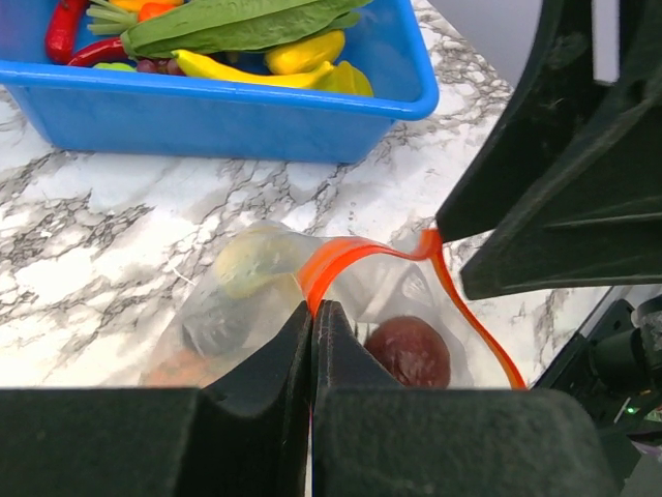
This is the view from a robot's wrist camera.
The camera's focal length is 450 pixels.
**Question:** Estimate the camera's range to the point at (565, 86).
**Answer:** 18.2 cm

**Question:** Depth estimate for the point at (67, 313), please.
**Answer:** 37.0 cm

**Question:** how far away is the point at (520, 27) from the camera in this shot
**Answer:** 66.9 cm

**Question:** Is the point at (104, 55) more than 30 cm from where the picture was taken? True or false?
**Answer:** True

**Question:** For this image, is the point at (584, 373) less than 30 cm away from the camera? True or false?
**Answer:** False

